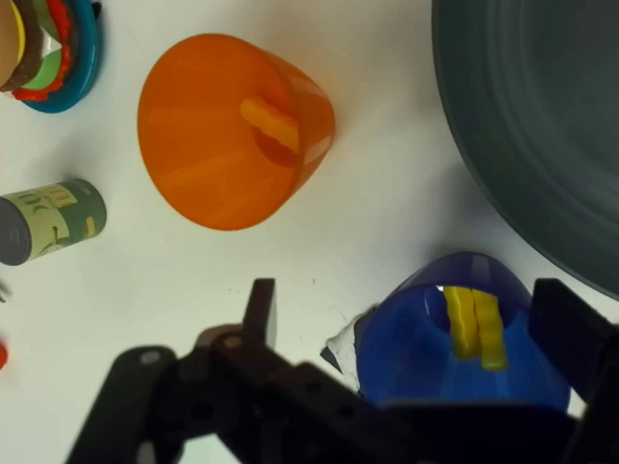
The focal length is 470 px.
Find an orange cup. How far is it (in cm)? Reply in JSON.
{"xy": [224, 136], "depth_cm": 25.1}
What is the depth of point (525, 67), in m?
0.207
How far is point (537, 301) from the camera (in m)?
0.155
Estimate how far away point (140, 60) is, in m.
0.288
